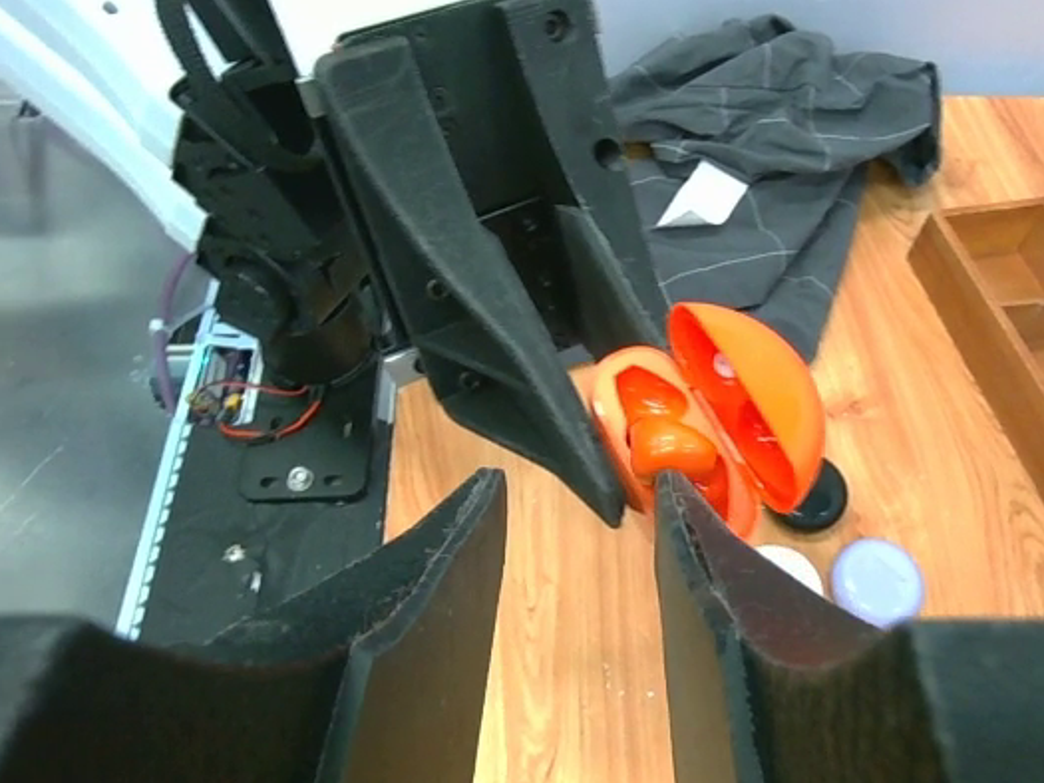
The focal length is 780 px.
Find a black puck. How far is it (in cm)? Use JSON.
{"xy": [824, 503], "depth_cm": 43.4}
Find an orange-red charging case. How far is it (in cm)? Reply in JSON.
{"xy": [730, 382], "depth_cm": 15.5}
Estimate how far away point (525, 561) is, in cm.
42.5
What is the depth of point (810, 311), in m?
0.513
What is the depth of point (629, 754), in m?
0.374
